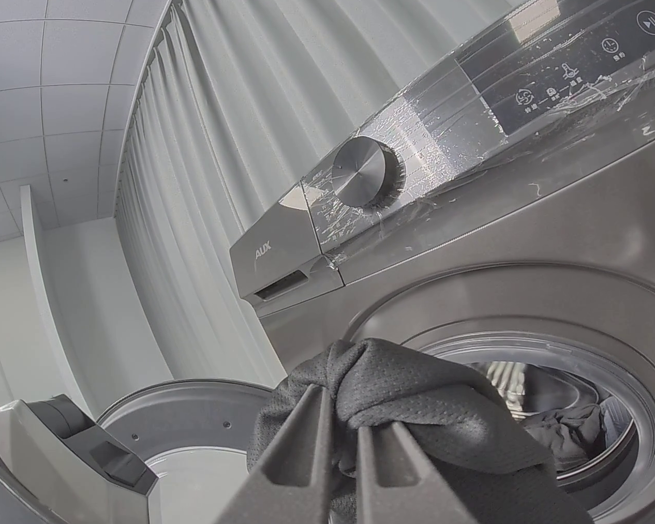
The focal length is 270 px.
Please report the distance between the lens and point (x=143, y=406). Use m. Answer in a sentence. In this image, the depth of point (x=143, y=406) is roughly 0.282 meters.
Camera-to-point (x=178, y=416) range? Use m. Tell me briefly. The image puts point (x=178, y=416) at a depth of 0.289 meters.
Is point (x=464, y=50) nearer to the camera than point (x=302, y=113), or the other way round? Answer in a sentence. Of point (x=302, y=113) and point (x=464, y=50), the camera is closer to point (x=464, y=50).
